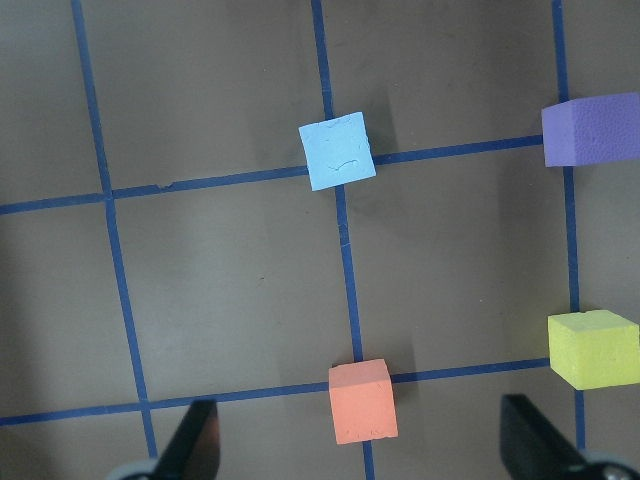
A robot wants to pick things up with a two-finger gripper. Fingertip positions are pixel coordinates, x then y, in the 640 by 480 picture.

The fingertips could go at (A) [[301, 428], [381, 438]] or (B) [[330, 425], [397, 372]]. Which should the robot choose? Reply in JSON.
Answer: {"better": "B", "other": "slips"}

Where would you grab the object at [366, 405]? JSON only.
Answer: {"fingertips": [[322, 404], [401, 392]]}

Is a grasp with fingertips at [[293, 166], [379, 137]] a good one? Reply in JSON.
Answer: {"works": true}

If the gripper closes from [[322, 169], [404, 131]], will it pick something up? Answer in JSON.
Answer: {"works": false, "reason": "finger_hits_object"}

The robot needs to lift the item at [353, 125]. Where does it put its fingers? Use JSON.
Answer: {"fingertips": [[297, 163], [377, 143]]}

